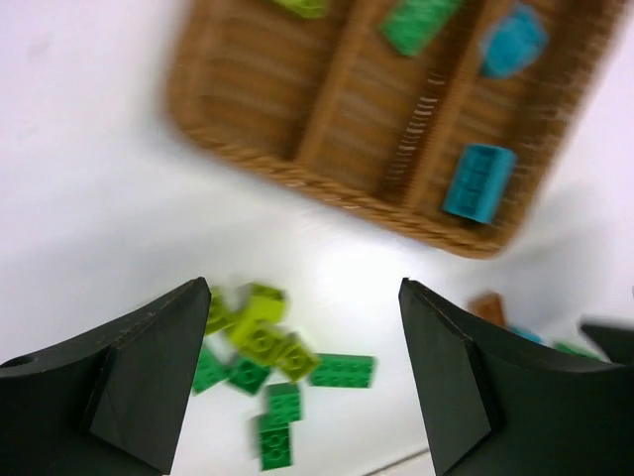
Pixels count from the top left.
**If the aim is to nudge the cyan-blue two-by-four studded brick at 485,166 so it ends up nearer the green brick at 248,376, should the gripper contact the cyan-blue two-by-four studded brick at 485,166 on its right or left side from the camera's perspective?**
right

**In pixel coordinates with the origin at the top-left and y increasing downward, which has the smaller y value: the green lego at 340,371 or the cyan-blue two-by-four studded brick at 485,166?**
the cyan-blue two-by-four studded brick

**If the photo is rotated 90 degrees clockwise, which ends up farther right: the cyan-blue two-by-four studded brick at 485,166 or the green lego at 340,371?**
the cyan-blue two-by-four studded brick

**Nudging the green brick at 248,376 sideways with fingers on its left side in the camera's view: away from the gripper or toward the gripper?**
toward the gripper

**If a tool sweeps the cyan-blue two-by-four studded brick at 485,166 leftward in the camera image, does the cyan-blue two-by-four studded brick at 485,166 get closer to the green lego at 340,371?**
yes

